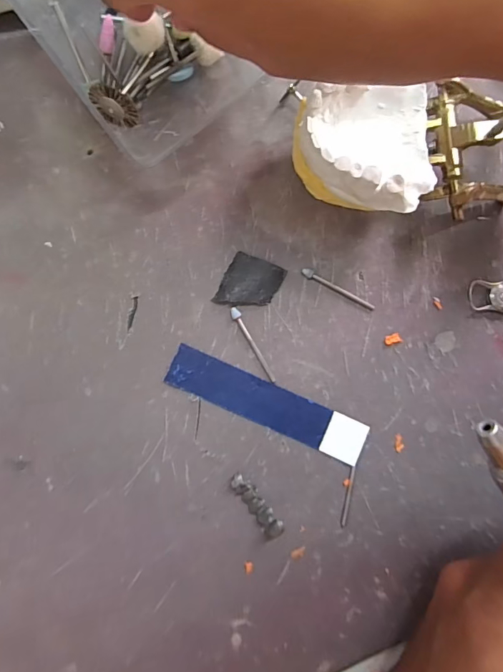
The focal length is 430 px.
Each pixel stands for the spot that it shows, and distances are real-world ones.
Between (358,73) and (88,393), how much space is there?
0.180 metres

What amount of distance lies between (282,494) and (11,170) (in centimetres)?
21.2

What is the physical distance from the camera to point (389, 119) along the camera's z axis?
198 millimetres

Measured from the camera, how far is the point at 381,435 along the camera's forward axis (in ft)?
0.735

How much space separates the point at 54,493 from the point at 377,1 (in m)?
0.230

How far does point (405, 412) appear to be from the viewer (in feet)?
0.738

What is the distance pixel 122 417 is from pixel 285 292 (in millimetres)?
101

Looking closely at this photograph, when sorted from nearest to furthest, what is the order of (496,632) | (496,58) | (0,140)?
(496,58) → (496,632) → (0,140)

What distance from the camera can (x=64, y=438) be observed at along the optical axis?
213 millimetres

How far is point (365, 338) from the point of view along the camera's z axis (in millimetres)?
224

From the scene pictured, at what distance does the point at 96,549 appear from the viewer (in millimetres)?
213

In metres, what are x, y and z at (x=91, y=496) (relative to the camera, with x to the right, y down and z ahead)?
(-0.076, 0.074, 0.213)

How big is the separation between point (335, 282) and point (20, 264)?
0.523ft

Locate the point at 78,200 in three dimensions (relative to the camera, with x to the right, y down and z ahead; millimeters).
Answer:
(-88, -70, 212)

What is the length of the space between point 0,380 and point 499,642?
23.1 cm

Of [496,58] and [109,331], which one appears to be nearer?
[496,58]

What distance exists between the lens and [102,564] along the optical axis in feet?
0.701

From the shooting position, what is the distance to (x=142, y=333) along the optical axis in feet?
0.706

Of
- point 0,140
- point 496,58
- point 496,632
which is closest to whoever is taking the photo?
point 496,58

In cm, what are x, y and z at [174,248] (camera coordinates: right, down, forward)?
(-3.9, -4.6, 21.7)

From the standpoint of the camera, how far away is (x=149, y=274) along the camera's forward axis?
0.216 meters

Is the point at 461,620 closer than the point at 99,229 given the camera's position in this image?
Yes
